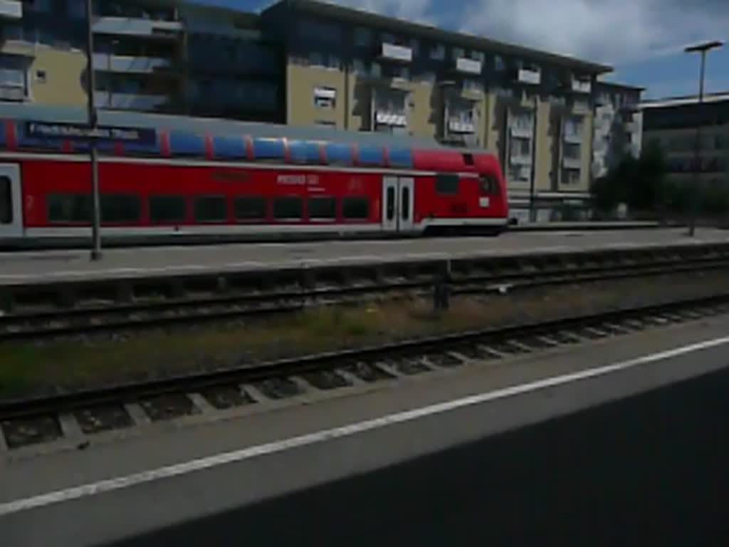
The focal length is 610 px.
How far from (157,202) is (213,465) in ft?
47.5

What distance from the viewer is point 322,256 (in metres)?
16.2

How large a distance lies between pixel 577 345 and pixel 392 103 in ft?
151

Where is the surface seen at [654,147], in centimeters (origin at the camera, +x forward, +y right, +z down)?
(5744, 2713, -1175)

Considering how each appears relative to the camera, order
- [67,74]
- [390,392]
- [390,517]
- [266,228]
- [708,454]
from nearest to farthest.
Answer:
[390,517], [708,454], [390,392], [266,228], [67,74]

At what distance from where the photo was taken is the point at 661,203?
5688cm

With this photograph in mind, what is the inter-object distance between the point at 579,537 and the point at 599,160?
7165 centimetres

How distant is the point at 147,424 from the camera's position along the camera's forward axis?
5230mm

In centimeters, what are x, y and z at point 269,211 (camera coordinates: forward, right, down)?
(1969, -305, -200)

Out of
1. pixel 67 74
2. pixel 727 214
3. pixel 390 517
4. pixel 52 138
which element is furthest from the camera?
pixel 727 214

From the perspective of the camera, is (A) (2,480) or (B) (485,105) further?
(B) (485,105)

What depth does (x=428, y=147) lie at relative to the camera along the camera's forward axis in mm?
22734

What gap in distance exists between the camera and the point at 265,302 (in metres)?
11.2

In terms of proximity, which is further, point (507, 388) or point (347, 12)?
point (347, 12)

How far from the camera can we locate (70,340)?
8484 mm

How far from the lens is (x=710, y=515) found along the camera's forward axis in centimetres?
375

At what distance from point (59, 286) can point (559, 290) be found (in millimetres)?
10393

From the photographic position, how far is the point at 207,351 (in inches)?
311

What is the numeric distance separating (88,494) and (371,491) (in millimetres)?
1823

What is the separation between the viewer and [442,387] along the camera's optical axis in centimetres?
639

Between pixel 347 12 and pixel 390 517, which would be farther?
pixel 347 12

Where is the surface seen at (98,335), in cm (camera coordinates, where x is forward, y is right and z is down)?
(877, -379, 88)

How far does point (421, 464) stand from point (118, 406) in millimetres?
2973
